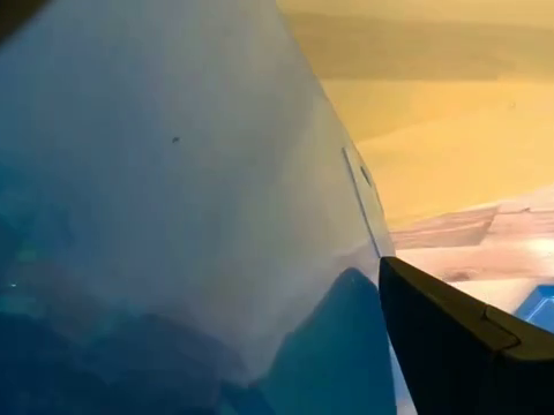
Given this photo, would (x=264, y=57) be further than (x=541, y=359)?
Yes

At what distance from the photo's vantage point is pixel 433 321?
0.075 m

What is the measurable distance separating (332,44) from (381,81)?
1.38 inches

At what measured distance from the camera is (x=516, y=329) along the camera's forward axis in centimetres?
6.4

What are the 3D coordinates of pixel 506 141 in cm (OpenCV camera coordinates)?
(14.6, -4.2, 23.7)

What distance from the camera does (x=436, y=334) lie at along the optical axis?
0.074 meters

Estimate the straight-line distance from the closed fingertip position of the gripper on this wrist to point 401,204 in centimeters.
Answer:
17.3

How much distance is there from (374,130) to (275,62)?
7.3cm

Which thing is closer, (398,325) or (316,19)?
(398,325)

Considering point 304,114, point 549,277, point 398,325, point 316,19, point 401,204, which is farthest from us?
point 549,277

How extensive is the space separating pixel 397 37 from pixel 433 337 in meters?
0.164

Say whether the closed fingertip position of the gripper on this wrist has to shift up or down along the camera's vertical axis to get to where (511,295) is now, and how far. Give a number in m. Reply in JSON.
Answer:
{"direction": "down", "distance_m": 0.063}

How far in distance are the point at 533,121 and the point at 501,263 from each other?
13.7 centimetres

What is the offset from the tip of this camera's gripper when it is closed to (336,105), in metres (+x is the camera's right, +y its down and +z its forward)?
(0.023, -0.077, 0.101)

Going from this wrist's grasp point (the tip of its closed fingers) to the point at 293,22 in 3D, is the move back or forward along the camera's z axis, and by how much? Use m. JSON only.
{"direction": "forward", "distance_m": 0.072}

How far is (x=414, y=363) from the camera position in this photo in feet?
0.274

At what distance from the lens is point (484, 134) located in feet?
0.762

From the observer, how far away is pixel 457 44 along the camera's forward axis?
0.195 m

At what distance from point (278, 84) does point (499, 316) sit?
0.515 feet

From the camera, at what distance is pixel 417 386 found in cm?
8.3

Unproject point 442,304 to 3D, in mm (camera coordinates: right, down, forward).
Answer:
(33, 19, 73)

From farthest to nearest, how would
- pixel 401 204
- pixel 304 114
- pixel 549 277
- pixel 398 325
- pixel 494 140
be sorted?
pixel 549 277
pixel 401 204
pixel 494 140
pixel 304 114
pixel 398 325

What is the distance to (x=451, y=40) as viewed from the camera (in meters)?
0.193

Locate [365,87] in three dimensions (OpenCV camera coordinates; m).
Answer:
(0.048, -0.066, 0.205)

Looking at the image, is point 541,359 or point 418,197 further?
point 418,197

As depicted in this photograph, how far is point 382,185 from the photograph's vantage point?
0.821ft
